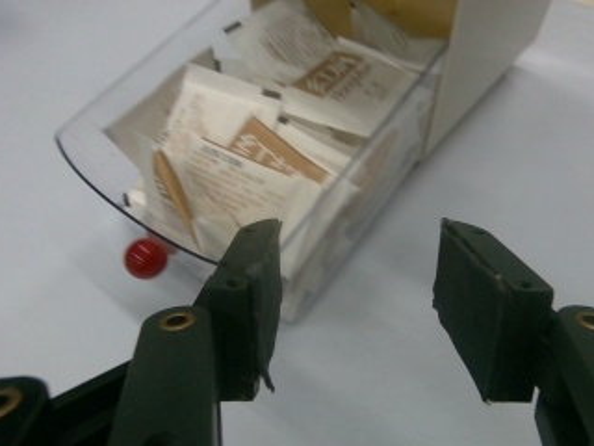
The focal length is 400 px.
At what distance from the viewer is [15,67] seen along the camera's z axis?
327 mm

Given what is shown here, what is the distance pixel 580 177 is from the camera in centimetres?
22.0

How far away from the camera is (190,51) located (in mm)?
201

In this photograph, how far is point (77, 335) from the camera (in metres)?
0.18

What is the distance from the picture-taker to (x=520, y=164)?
228 mm

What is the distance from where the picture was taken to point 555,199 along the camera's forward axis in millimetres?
211

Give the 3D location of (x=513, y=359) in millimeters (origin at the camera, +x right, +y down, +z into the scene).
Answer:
(40, 25, 71)

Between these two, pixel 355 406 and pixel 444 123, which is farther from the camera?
pixel 444 123

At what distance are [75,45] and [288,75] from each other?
0.24 meters

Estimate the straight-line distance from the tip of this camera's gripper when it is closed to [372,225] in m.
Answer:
0.10

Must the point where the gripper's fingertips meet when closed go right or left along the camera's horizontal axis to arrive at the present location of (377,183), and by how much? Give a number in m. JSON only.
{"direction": "right", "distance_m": 0.020}

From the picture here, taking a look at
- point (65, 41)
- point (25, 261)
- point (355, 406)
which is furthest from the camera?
point (65, 41)

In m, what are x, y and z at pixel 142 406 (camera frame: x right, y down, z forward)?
(-0.019, 0.023, 0.052)

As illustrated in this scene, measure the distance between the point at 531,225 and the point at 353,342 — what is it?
114mm

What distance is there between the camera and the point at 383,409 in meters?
0.16

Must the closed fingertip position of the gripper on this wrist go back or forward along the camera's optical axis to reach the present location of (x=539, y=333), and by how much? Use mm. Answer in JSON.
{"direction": "back", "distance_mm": 43}

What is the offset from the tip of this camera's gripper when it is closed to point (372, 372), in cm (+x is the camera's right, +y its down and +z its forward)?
(1.5, 5.5, 5.3)

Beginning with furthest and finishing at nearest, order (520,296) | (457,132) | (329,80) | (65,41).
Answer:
1. (65,41)
2. (457,132)
3. (329,80)
4. (520,296)

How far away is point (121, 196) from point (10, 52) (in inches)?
9.82

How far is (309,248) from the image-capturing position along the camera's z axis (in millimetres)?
157

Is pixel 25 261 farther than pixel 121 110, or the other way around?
pixel 25 261

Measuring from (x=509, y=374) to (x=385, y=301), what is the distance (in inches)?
4.34

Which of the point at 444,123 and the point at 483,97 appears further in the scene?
the point at 483,97

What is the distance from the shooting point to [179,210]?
0.503 feet

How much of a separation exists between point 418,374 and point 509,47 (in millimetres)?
198

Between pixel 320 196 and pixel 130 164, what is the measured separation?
0.346 feet

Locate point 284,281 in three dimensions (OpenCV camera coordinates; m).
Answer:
(-0.004, 0.023, 0.157)
